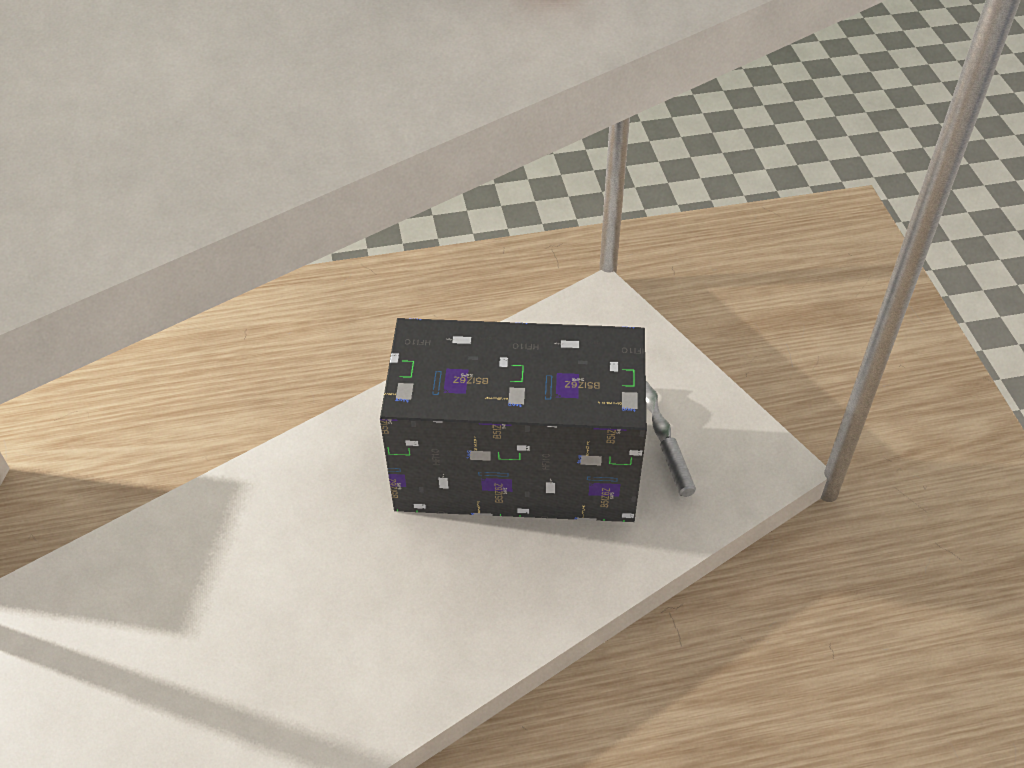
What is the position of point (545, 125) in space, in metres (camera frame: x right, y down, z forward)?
(0.008, -0.065, 0.287)

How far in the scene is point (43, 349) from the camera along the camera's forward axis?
240mm

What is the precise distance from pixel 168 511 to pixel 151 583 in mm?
41

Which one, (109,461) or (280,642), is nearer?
(280,642)

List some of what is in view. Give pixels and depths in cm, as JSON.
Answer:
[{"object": "box", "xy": [515, 419], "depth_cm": 51.5}]

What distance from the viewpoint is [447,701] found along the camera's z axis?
50.9 cm

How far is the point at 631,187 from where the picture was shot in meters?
2.003

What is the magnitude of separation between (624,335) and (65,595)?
0.966ft

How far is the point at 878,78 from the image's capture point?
7.235ft

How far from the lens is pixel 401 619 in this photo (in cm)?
53.5

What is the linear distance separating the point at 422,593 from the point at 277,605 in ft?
0.225

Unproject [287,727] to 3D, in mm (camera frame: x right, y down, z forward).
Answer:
(-99, 151, 501)

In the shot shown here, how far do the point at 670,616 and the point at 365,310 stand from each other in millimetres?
265

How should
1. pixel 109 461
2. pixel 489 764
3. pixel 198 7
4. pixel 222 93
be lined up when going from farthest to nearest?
1. pixel 109 461
2. pixel 489 764
3. pixel 198 7
4. pixel 222 93

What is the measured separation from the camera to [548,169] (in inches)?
80.16

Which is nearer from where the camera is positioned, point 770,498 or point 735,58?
point 735,58

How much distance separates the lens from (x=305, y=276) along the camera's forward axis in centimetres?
70.9

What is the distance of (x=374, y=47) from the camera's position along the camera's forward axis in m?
0.296
